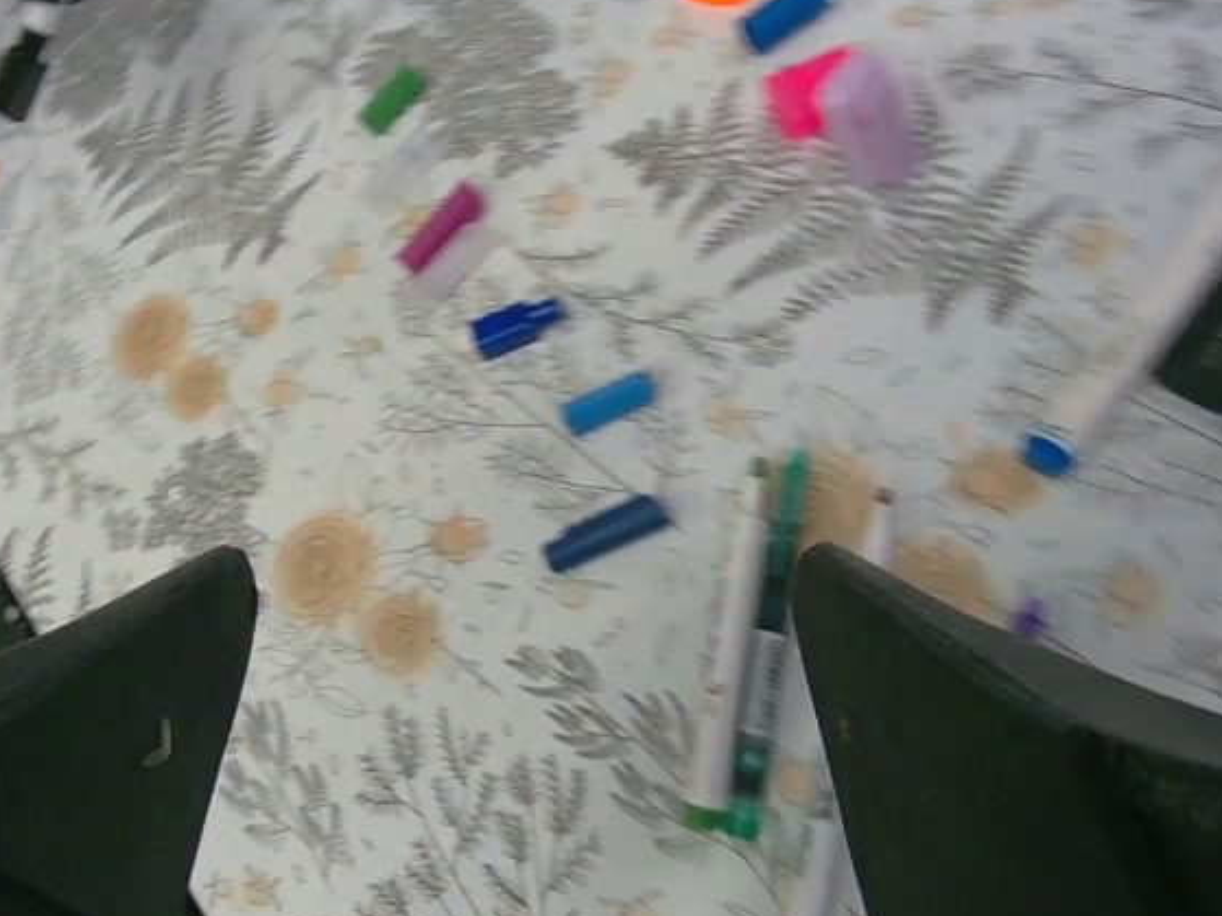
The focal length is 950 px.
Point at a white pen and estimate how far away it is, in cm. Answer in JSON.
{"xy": [713, 755], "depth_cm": 27.0}
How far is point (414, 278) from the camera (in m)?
0.374
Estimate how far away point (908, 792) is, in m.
0.105
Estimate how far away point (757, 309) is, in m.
0.320
